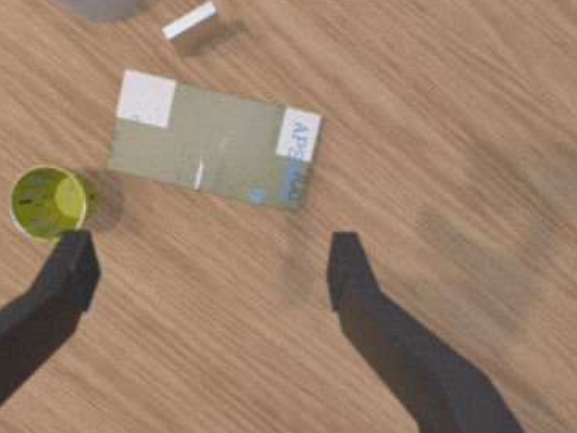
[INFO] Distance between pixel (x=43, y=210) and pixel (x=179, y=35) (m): 0.170
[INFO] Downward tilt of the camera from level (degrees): 81
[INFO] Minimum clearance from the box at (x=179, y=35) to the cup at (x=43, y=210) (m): 0.113
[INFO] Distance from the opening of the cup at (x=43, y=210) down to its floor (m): 0.048
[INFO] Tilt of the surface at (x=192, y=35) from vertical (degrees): 1
